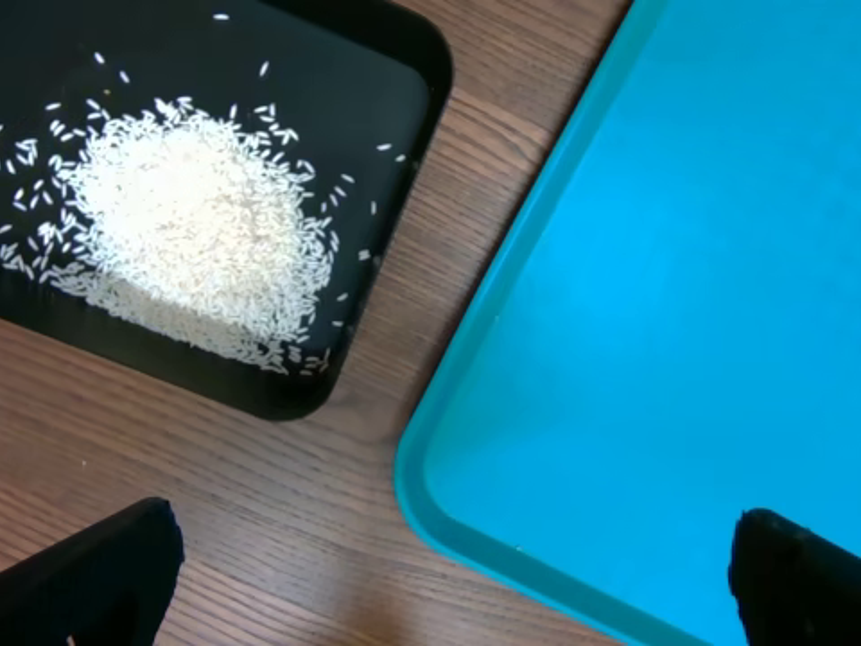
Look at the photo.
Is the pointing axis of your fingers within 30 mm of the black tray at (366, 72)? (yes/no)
no
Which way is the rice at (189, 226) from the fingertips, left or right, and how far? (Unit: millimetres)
left by 132 mm
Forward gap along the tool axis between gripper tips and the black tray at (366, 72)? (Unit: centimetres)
23.5 cm
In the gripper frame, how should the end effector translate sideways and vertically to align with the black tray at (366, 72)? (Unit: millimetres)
left by 44 mm and up by 58 mm
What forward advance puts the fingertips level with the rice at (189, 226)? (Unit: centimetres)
20.7 cm
